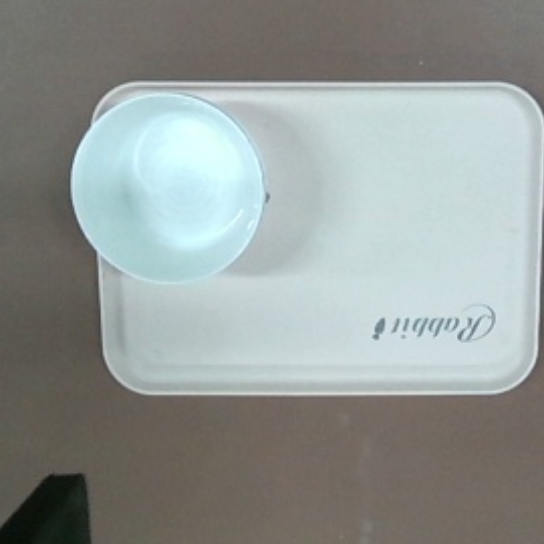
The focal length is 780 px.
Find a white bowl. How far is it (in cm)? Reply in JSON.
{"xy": [168, 172], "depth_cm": 52.3}
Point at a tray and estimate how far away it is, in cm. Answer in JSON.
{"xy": [387, 277], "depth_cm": 55.3}
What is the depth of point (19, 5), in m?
0.523
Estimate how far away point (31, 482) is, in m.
0.575
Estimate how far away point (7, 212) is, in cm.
54.4
